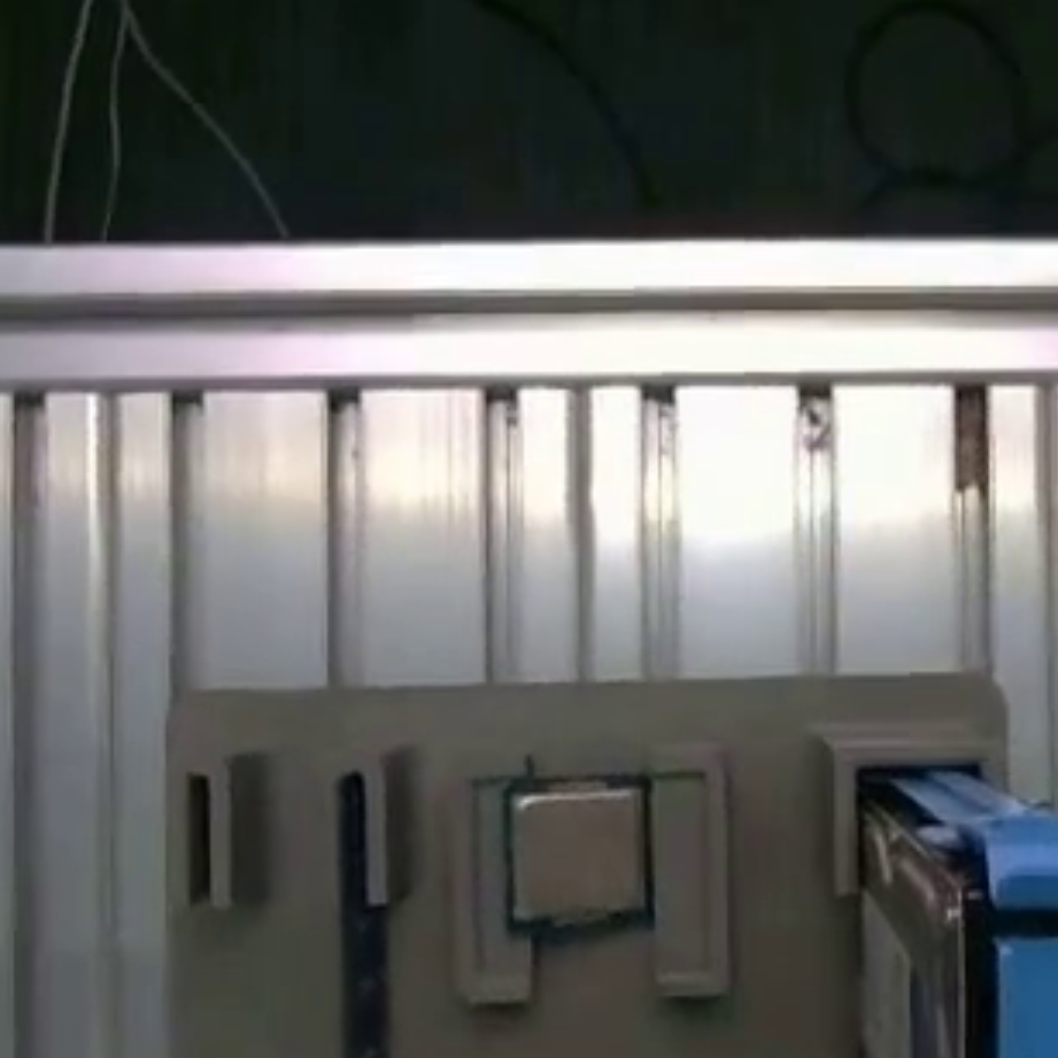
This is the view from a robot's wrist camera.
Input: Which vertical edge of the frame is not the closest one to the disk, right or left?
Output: left
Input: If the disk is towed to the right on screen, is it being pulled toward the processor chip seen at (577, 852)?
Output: no
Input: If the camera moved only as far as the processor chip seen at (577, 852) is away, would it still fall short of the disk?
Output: no
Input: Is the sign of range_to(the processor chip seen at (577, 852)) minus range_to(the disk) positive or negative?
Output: positive
